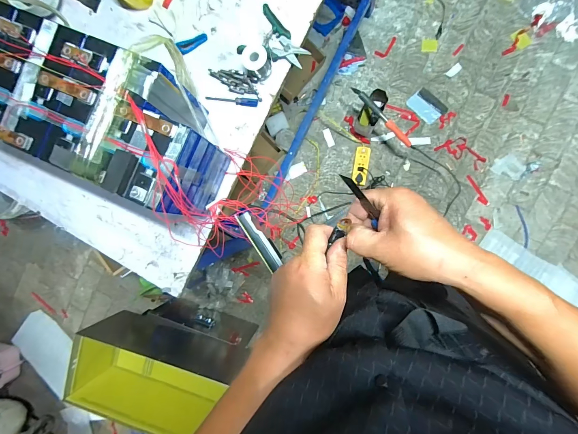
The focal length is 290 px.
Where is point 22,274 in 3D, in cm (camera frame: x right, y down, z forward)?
(-146.6, 31.7, 158.4)

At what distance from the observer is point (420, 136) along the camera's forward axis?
1.279 meters

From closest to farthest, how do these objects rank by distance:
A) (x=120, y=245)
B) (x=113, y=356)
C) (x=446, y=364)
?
(x=446, y=364)
(x=120, y=245)
(x=113, y=356)

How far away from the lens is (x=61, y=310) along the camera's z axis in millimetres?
1588

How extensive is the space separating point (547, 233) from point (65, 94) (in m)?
1.671

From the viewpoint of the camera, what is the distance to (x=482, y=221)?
4.090 ft

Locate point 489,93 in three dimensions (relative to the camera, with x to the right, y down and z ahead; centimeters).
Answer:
(86.3, -52.9, 124.1)

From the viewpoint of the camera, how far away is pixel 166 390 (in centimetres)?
125.1

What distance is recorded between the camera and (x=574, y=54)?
118.8cm

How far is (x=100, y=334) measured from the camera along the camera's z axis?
123.1cm

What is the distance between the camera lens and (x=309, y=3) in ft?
2.041

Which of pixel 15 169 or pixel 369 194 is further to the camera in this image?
pixel 15 169

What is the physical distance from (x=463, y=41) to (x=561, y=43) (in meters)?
0.373

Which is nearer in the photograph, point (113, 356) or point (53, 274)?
point (113, 356)

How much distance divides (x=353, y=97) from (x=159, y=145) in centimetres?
107.4

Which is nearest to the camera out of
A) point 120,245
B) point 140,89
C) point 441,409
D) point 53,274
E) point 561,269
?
point 441,409

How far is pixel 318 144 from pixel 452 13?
797mm

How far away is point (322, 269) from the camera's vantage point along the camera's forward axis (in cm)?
30.5

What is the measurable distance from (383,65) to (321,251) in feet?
4.217

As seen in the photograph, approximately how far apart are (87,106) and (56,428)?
1863 millimetres

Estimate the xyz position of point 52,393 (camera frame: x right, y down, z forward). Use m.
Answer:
(-1.312, 0.977, 1.599)

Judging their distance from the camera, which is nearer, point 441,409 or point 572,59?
point 441,409

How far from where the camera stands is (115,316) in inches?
49.76
